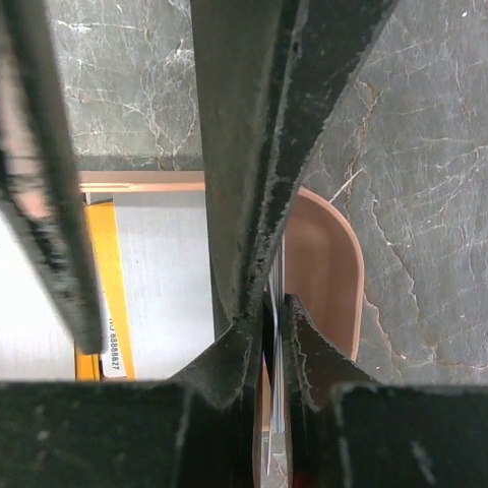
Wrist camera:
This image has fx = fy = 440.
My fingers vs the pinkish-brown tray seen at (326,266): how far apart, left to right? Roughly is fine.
0.02 meters to the right
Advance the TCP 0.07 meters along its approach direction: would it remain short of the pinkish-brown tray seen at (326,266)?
Nope
